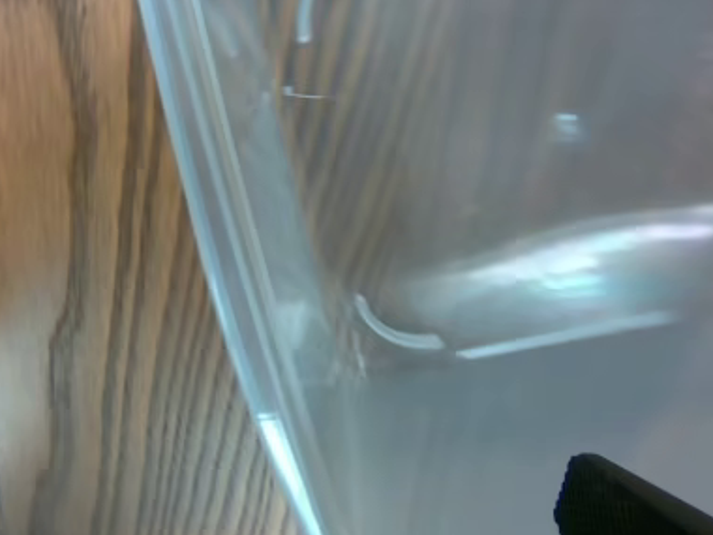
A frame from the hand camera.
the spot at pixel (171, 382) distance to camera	23.3 cm
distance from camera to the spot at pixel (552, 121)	20.3 cm
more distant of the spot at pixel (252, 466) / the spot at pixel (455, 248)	the spot at pixel (252, 466)
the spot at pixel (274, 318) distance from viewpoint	22.5 cm
